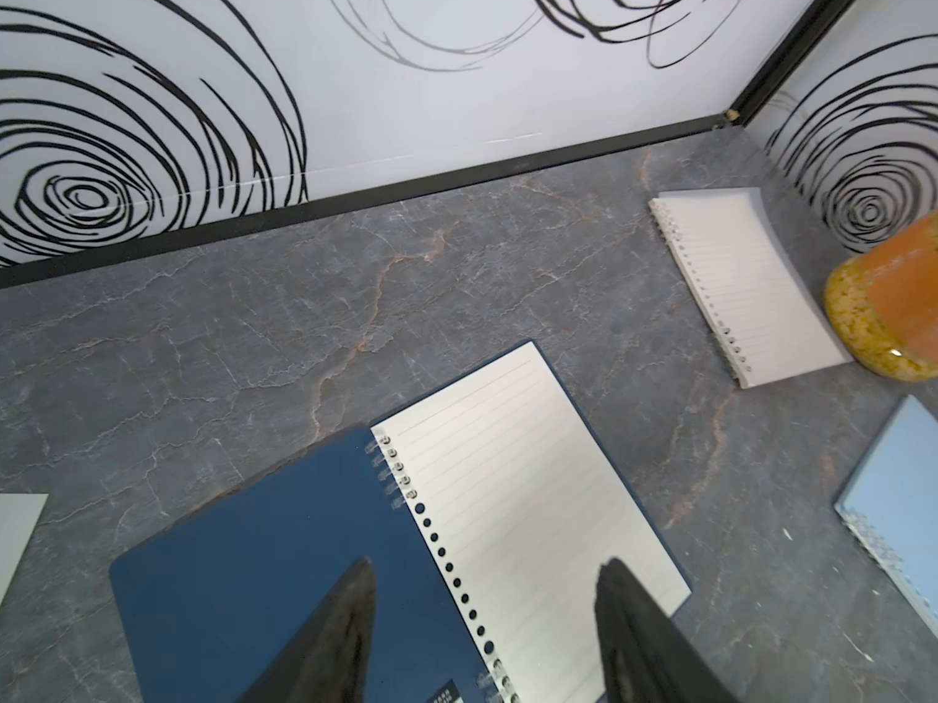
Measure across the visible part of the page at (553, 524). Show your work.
True span ≈ 14.3 cm
Edge pixels: (448, 583), (624, 486)
Span in the image = √((624 - 448)² + (583 - 486)²) = 201 px
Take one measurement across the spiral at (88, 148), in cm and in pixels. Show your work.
True span ≈ 14.4 cm
Edge pixels: (60, 16), (109, 244)
Span in the image = √((109 - 60)² + (244 - 16)²) = 233 px
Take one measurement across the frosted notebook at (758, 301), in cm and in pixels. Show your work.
True span ≈ 20.8 cm
Edge pixels: (700, 190), (797, 374)
Span in the image = √((797 - 700)² + (374 - 190)²) = 208 px
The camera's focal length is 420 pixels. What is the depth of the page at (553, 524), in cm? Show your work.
Depth = focal length × true span / span in the image = 420 × 14.3 / 201 = 29.9 cm
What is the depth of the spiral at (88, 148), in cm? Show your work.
Depth = focal length × true span / span in the image = 420 × 14.4 / 233 = 26.0 cm
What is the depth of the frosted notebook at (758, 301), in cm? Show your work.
Depth = focal length × true span / span in the image = 420 × 20.8 / 208 = 42.0 cm
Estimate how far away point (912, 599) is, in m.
0.333
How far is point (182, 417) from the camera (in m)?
0.261
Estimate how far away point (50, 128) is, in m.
0.250
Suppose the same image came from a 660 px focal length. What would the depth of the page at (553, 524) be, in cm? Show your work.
Depth = focal length × true span / span in the image = 660 × 14.3 / 201 = 47.0 cm
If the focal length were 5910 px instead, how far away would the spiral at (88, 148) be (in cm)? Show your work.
Depth = focal length × true span / span in the image = 5910 × 14.4 / 233 = 365.3 cm
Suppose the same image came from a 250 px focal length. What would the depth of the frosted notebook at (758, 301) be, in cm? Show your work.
Depth = focal length × true span / span in the image = 250 × 20.8 / 208 = 25.0 cm
